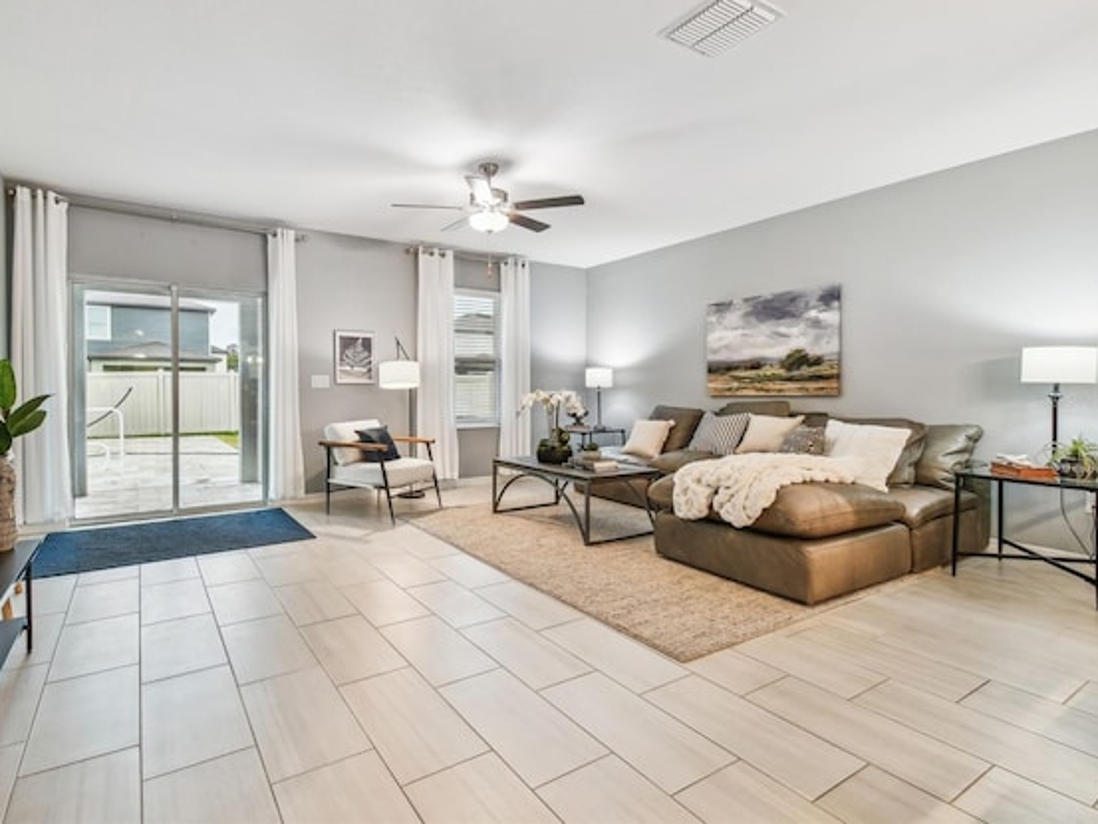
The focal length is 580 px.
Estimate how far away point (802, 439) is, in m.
4.371
